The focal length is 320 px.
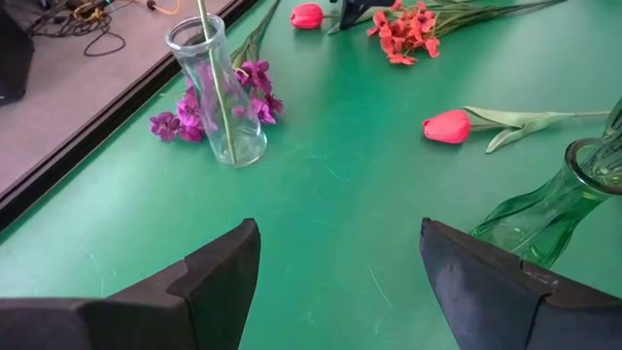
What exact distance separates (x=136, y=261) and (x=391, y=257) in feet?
0.767

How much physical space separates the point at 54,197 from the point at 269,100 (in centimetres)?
25.9

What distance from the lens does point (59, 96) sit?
175.7 cm

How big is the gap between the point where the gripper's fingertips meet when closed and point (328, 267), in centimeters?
17.5

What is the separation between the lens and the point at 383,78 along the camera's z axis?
39.9 centimetres

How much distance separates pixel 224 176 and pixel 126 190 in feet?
0.356

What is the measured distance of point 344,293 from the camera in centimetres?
26.1

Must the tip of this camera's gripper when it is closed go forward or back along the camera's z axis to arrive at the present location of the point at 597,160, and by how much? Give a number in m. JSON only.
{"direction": "forward", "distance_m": 0.050}

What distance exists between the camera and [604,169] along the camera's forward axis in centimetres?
15.8

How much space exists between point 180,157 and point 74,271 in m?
0.148

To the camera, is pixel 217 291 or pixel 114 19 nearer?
pixel 217 291

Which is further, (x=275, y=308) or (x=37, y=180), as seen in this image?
(x=37, y=180)

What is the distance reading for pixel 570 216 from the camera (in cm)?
19.0

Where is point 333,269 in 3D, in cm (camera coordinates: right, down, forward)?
(1.7, 7.9, 27.2)

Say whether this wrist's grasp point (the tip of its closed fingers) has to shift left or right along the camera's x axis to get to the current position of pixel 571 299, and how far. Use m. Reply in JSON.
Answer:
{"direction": "right", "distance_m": 0.036}

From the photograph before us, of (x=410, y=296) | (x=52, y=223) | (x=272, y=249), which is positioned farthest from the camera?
(x=52, y=223)

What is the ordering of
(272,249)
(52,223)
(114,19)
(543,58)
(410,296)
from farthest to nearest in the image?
(114,19)
(543,58)
(52,223)
(272,249)
(410,296)

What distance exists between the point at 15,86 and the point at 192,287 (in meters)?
2.421

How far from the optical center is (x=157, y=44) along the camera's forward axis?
6.433 ft

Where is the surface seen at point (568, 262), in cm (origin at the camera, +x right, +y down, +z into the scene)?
(21.1, 7.0, 25.8)

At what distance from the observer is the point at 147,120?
39.4 centimetres

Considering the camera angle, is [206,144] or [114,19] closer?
[206,144]

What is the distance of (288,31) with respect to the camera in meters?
0.473

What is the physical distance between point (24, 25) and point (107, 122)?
2.720 metres

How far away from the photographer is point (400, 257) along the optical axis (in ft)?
0.896

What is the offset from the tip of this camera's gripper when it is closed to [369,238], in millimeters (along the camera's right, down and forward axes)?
(41, 36, 175)

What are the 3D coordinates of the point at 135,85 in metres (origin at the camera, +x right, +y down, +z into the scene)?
(-0.235, -0.122, 0.411)
